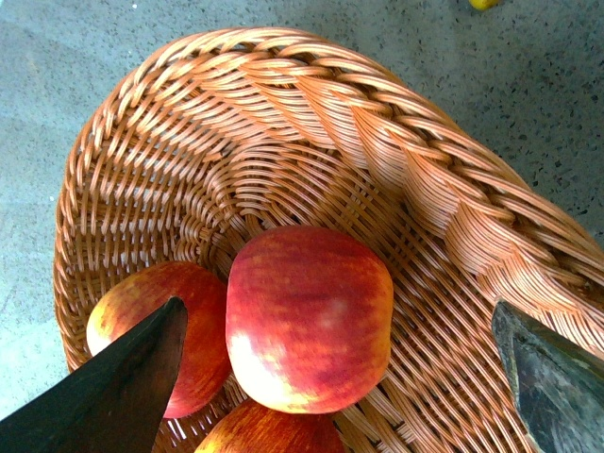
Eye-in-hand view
Would the tool's pointing direction hit within 9 millimetres of the top apple at [310, 316]? -> No.
